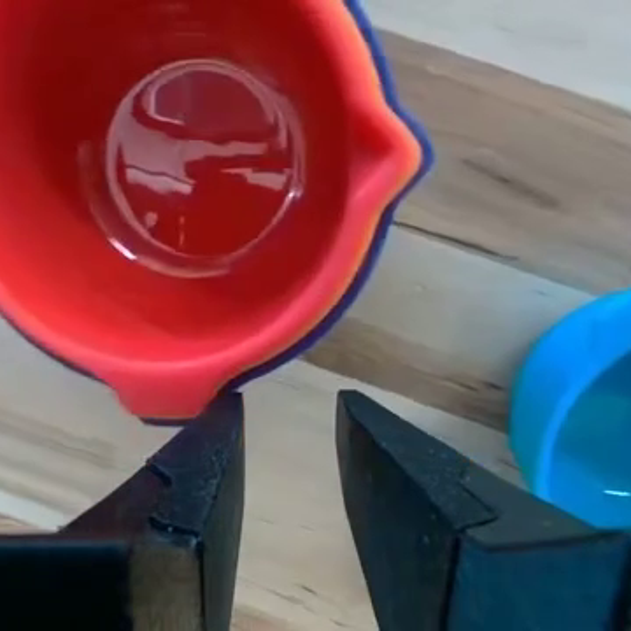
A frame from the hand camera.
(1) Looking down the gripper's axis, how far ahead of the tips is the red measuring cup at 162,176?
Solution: approximately 5.1 cm
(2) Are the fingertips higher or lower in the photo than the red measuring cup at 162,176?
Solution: lower
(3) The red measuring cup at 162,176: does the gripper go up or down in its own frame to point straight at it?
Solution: up
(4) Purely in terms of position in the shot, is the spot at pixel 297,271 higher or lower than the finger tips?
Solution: higher
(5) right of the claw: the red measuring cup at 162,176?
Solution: no
